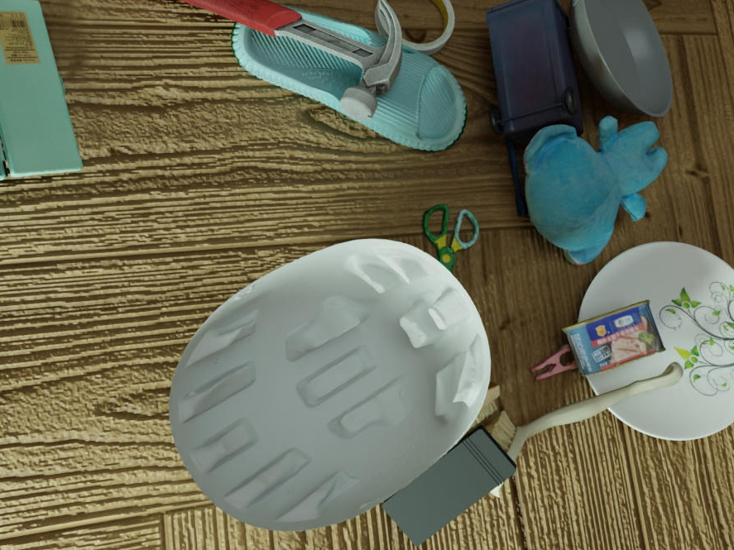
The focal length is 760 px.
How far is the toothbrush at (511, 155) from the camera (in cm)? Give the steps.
Edge pixels: (494, 108), (527, 216)
True size parallel to the image plane ≈ 13.5 cm
Apparent size = √((527 − 494)² + (216 − 108)²) = 113 px
Depth = focal length × true size / apparent size = 760 × 13.5 / 113 = 90.8 cm
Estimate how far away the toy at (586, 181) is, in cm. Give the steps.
Edge pixels: (601, 119), (600, 253)
True size parallel to the image plane ≈ 15.4 cm
Apparent size = √((601 − 600)² + (253 − 119)²) = 134 px
Depth = focal length × true size / apparent size = 760 × 15.4 / 134 = 87.3 cm
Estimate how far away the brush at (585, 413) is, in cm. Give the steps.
Edge pixels: (508, 447), (681, 366)
True size parallel to the image plane ≈ 20.5 cm
Apparent size = √((681 − 508)² + (447 − 366)²) = 191 px
Depth = focal length × true size / apparent size = 760 × 20.5 / 191 = 81.6 cm
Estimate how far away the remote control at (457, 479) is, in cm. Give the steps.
Edge pixels: (399, 528), (500, 446)
True size parallel to the image plane ≈ 13.1 cm
Apparent size = √((500 − 399)² + (528 − 446)²) = 130 px
Depth = focal length × true size / apparent size = 760 × 13.1 / 130 = 76.6 cm
